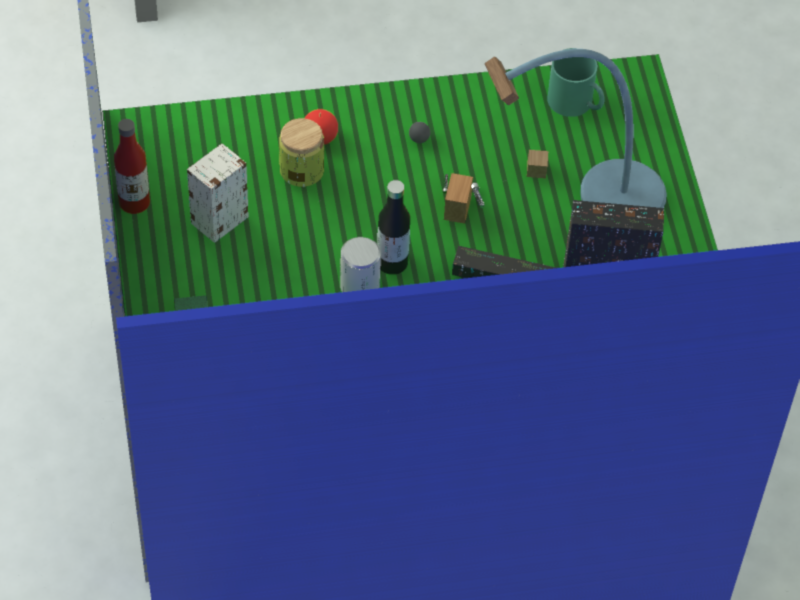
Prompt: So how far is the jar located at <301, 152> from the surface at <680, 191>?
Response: 2.5 ft

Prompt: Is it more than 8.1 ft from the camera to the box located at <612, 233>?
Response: Yes

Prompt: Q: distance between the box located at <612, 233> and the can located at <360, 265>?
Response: 1.5 ft

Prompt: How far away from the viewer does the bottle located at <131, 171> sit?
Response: 14.0 ft

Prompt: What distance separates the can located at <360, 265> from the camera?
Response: 13.7 ft

